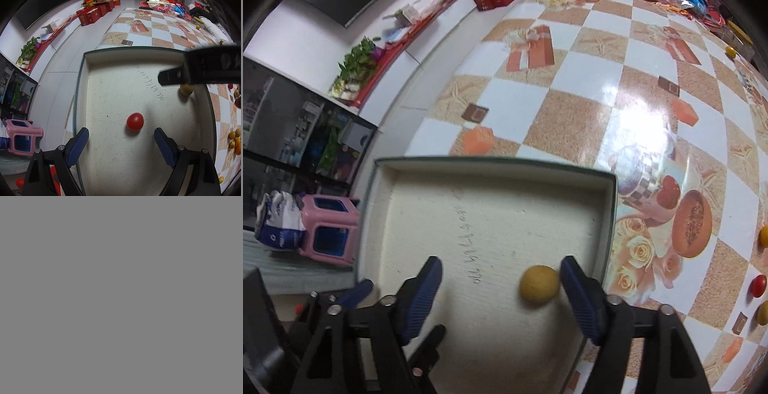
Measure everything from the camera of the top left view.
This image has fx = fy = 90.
Planning a pinch grasp on the red tomato located at column 135, row 121: how wide is it?
=> Something like 23 millimetres.
What distance is there between the shallow box located at column 150, row 158 and the red tomato located at column 135, row 121?
=> Around 63 millimetres, point to point.
